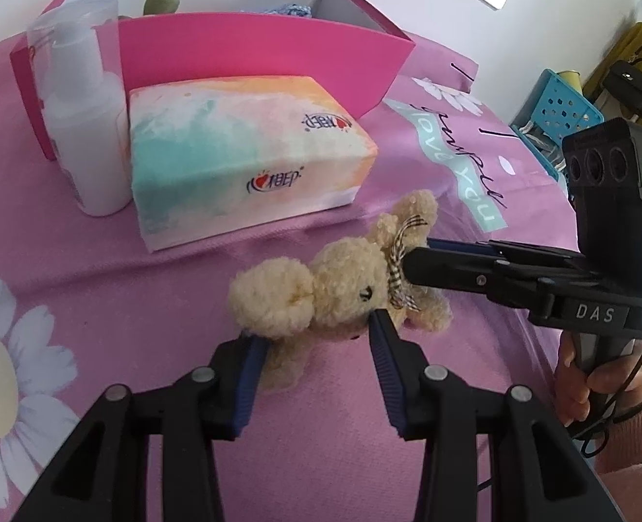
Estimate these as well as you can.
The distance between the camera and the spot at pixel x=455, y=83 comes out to 0.446 m.
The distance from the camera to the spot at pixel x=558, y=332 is 0.200 m.
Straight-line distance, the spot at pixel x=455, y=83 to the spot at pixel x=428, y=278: 0.500 m.
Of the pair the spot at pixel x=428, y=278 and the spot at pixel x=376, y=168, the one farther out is the spot at pixel x=376, y=168.
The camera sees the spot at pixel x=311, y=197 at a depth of 0.158 m.
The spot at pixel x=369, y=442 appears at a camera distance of 0.123 m.
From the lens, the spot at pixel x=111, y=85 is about 0.090 m away.
